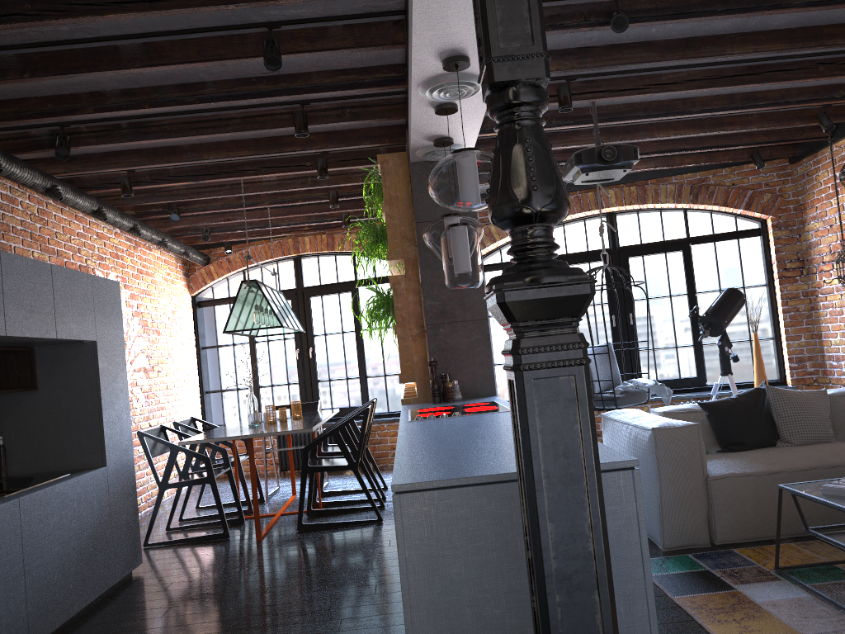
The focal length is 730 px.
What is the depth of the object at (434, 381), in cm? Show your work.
Endpoints: (432, 358), (437, 403)
Physical span ≈ 27.9 cm
Apparent span = sqrt((437 - 432)^2 + (403 - 358)^2) = 45 px
Distance = focal length * physical span / apparent span = 730 * 27.9 / 45 = 452.6 cm
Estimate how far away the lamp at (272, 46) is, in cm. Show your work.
Endpoints: (268, 26), (275, 71)
Physical span ≈ 20.6 cm
Apparent span = sqrt((275 - 268)^2 + (71 - 26)^2) = 46 px
Distance = focal length * physical span / apparent span = 730 * 20.6 / 46 = 326.9 cm
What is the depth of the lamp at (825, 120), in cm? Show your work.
Endpoints: (817, 114), (830, 134)
Physical span ≈ 18.0 cm
Apparent span = sqrt((830 - 817)^2 + (134 - 114)^2) = 24 px
Distance = focal length * physical span / apparent span = 730 * 18.0 / 24 = 547.5 cm
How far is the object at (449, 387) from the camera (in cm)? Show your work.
Endpoints: (449, 371), (449, 401)
Physical span ≈ 19.1 cm
Apparent span = 401 - 371 = 30 px
Distance = focal length * physical span / apparent span = 730 * 19.1 / 30 = 464.8 cm
